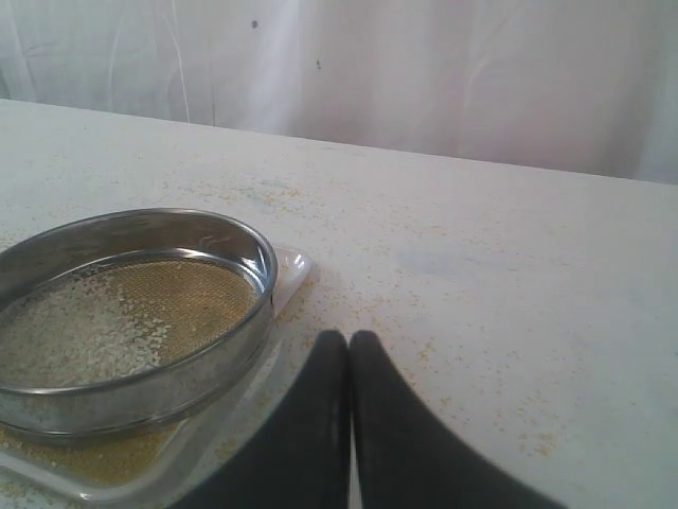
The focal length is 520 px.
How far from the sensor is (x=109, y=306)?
0.39 meters

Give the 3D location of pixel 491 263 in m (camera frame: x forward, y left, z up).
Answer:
(0.492, -0.144, -0.028)

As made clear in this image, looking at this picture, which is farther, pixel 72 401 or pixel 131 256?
pixel 131 256

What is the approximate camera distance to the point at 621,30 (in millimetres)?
613

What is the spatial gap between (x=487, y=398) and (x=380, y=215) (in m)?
0.25

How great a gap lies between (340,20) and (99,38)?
40.1 centimetres

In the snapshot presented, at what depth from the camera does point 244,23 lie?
2.435 feet

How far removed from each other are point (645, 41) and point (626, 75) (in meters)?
0.04

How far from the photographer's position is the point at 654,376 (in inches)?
14.78

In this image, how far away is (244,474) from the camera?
0.07 metres

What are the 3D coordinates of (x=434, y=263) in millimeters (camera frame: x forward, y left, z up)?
(487, -91, -28)

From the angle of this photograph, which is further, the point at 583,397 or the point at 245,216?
the point at 245,216

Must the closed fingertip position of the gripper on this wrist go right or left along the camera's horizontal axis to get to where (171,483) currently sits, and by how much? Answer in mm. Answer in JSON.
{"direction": "left", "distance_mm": 91}

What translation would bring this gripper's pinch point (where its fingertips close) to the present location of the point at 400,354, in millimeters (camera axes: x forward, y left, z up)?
(259, -44, -54)

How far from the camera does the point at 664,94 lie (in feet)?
2.09

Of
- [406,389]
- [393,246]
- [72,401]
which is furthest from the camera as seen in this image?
[393,246]

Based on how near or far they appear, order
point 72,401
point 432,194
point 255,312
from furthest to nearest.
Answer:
1. point 432,194
2. point 255,312
3. point 72,401

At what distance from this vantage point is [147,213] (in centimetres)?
43.5

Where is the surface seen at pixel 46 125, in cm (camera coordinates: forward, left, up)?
(74.4, 41.1, 15.2)

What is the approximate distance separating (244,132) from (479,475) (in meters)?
0.74

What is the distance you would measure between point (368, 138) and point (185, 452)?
0.56 metres

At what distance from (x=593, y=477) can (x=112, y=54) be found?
0.85 m

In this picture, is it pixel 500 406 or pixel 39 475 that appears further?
pixel 500 406

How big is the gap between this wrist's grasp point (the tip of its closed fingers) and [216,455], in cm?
21.4

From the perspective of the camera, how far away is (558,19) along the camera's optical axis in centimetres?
62.6

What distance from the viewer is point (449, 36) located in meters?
0.67

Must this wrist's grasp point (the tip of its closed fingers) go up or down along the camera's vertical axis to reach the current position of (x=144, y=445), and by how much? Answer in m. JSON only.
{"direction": "down", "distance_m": 0.087}
